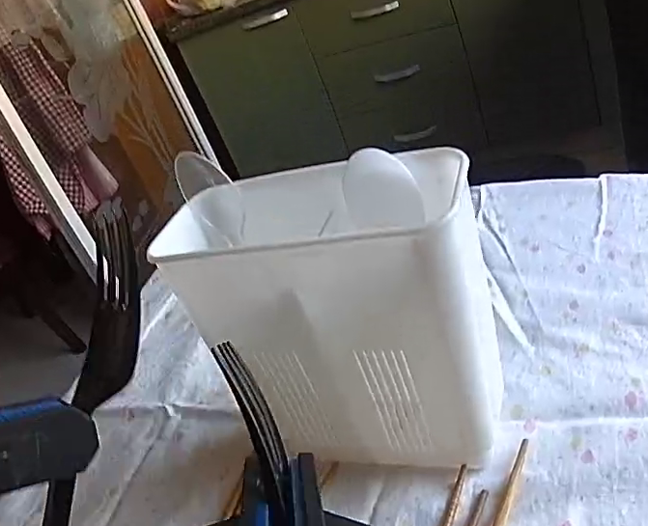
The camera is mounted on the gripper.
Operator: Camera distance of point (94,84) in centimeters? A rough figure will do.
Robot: The camera sees point (94,84) at a depth of 142 cm.
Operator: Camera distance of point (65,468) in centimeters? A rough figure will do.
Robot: The camera sees point (65,468) at a depth of 14 cm.
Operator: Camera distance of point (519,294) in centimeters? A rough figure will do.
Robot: The camera sees point (519,294) at a depth of 40 cm.
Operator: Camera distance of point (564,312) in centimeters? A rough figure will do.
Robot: The camera sees point (564,312) at a depth of 37 cm.
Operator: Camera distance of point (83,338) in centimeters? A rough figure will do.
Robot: The camera sees point (83,338) at a depth of 198 cm.
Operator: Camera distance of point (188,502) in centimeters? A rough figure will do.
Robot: The camera sees point (188,502) at a depth of 34 cm.
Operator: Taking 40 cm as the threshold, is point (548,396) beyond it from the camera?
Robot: no
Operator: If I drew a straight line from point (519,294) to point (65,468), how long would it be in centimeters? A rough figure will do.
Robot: The distance of point (519,294) from point (65,468) is about 33 cm.
